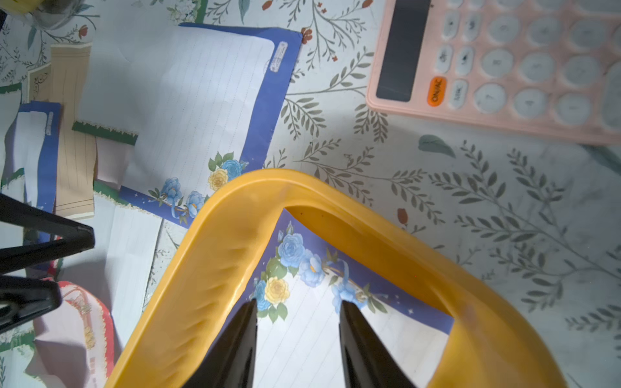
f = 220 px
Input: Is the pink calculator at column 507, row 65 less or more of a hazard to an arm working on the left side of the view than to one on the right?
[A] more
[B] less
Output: B
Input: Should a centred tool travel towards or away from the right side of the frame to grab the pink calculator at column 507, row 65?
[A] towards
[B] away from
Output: A
